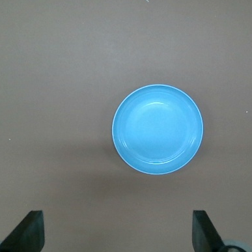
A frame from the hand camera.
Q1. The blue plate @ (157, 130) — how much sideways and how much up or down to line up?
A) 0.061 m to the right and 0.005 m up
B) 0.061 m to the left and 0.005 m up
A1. A)

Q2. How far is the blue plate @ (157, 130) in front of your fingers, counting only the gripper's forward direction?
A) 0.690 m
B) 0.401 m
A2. B)

